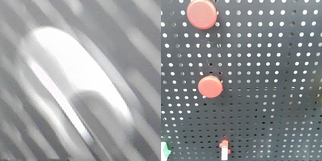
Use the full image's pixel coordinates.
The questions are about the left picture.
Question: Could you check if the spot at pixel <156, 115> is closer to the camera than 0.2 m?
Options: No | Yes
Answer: Yes

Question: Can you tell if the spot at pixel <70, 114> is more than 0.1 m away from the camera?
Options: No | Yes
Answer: Yes

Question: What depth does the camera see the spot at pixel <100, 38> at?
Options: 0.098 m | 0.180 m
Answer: 0.180 m

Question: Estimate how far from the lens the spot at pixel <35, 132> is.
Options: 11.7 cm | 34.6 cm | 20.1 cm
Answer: 20.1 cm

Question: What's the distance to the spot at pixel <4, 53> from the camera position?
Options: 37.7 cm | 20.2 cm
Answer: 20.2 cm

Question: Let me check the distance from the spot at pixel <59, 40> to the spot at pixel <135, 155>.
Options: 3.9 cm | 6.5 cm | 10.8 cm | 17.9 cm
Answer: 6.5 cm

